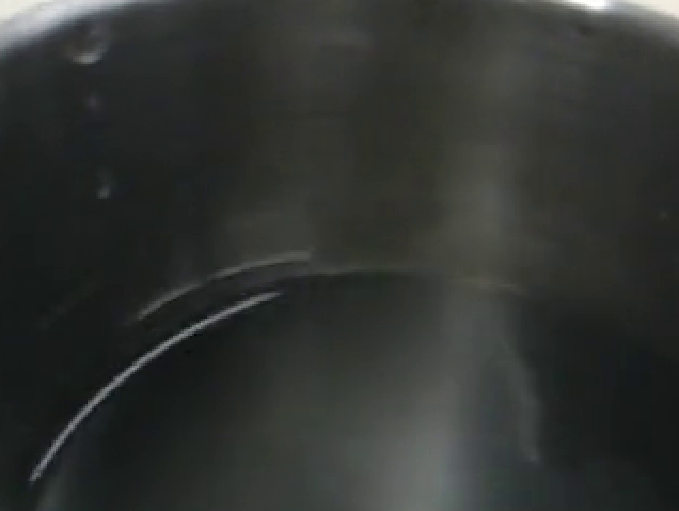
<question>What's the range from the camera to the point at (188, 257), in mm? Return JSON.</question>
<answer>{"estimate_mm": 134}</answer>
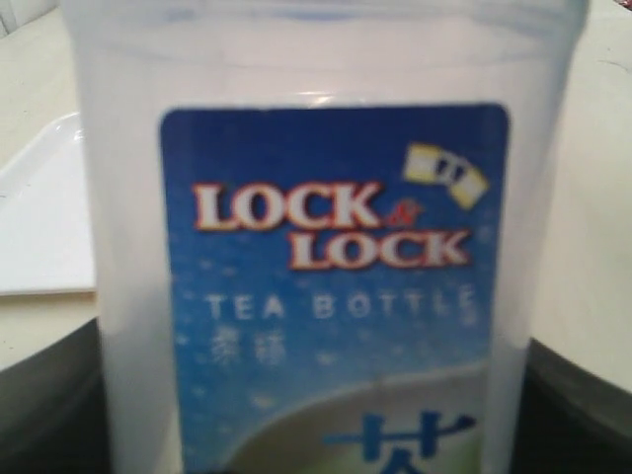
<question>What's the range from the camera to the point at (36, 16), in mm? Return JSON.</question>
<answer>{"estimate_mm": 703}</answer>
